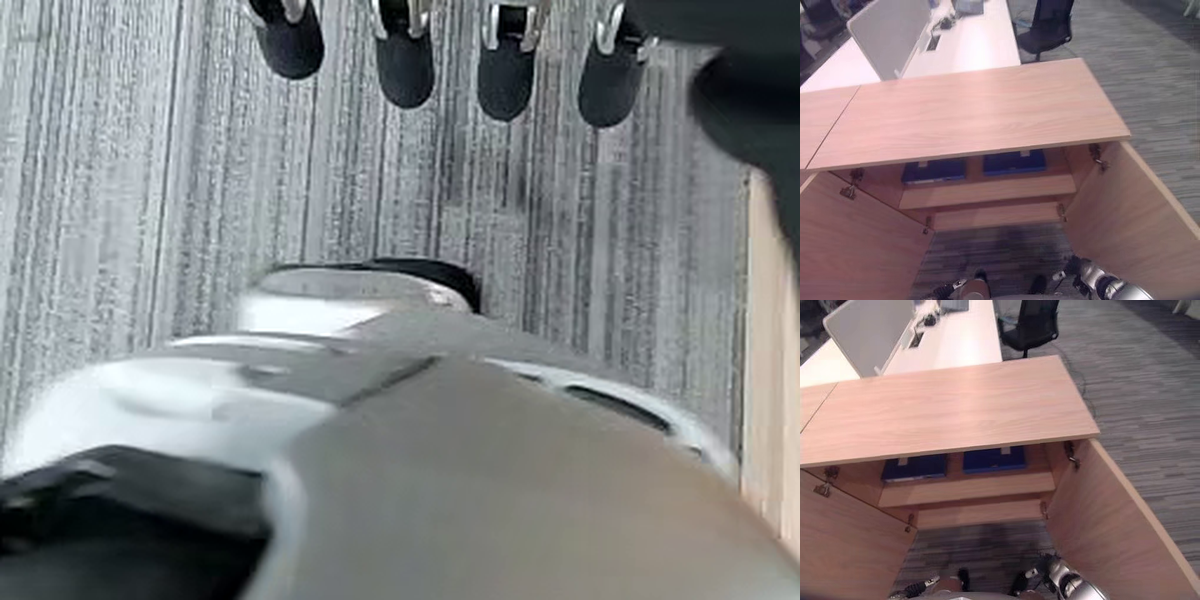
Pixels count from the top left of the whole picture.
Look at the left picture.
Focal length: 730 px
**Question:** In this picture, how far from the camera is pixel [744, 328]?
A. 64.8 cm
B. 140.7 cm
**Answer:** A

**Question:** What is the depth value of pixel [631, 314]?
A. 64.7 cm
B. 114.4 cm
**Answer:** A

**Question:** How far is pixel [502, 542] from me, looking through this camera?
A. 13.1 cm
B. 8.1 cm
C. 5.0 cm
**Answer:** B

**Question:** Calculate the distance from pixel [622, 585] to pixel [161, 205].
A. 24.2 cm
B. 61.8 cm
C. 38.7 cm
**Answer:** B

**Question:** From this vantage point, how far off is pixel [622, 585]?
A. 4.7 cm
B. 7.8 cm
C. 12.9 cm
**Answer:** B

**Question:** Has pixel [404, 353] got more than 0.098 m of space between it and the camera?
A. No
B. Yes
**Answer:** B

